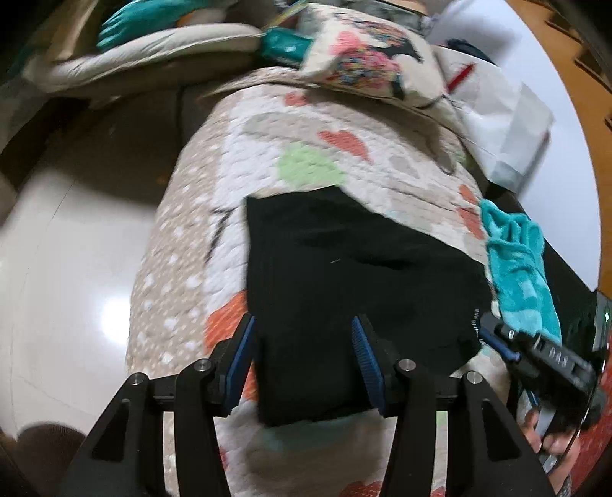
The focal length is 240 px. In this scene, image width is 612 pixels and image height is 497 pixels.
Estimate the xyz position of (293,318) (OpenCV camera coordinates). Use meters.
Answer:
(-0.009, 0.046, 0.170)

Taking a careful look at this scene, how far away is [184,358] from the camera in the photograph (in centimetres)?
15.3

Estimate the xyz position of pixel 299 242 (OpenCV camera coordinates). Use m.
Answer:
(-0.005, -0.012, 0.204)

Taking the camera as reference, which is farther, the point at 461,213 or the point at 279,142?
the point at 461,213

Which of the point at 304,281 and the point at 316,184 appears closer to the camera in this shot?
the point at 304,281

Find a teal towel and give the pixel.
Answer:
(516, 268)

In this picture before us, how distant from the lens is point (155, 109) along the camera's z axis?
0.608 m

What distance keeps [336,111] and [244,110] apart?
6.69 inches

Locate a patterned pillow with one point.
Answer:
[367, 57]

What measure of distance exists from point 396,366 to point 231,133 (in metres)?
0.320

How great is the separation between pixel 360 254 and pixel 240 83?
1.265ft

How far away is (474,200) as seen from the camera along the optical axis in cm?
48.1

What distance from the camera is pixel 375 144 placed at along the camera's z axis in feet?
1.265

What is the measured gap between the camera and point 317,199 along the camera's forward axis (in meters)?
0.227

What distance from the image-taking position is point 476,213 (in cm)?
43.4

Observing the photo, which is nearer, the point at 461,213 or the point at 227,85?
the point at 227,85

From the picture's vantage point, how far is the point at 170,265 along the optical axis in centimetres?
19.4

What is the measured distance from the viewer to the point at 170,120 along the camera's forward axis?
60.9cm

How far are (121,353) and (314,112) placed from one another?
627 millimetres
